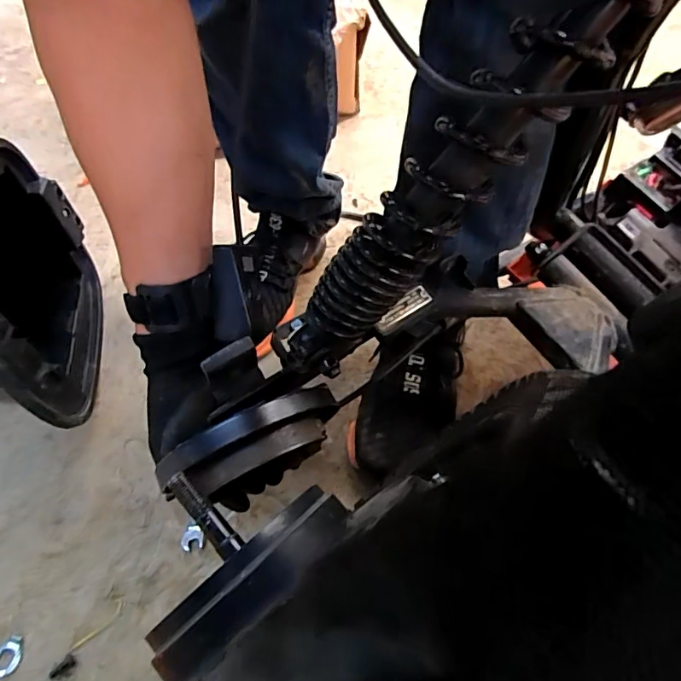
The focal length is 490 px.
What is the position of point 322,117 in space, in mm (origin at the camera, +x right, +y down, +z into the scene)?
(-20, -226, 509)

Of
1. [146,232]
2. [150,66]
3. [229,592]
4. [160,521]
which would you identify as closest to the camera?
[229,592]

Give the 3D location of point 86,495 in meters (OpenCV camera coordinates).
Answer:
(-0.264, 0.161, 0.489)

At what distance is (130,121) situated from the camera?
0.293 meters

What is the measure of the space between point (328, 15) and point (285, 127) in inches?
3.83

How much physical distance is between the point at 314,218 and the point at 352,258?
0.353 metres

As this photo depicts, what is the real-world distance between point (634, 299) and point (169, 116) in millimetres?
391

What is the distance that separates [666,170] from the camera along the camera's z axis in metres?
0.621

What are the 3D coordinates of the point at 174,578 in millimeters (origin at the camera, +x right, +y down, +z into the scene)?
(-155, 222, 440)

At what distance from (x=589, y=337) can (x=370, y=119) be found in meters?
0.888

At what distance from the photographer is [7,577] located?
0.433 meters

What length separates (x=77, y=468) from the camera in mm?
509

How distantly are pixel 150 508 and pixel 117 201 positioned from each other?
1.020 ft

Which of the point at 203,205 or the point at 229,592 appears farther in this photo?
the point at 203,205

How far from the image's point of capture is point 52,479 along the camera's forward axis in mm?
501

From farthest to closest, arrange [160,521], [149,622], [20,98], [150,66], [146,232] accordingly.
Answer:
1. [20,98]
2. [160,521]
3. [149,622]
4. [146,232]
5. [150,66]

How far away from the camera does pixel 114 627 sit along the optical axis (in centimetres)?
41.0

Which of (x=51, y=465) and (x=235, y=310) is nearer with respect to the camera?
(x=235, y=310)

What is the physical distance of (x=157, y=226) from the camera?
1.074ft

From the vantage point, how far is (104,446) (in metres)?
0.525

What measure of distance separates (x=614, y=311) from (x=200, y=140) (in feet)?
1.172

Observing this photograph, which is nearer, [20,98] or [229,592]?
[229,592]

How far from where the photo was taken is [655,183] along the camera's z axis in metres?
0.620
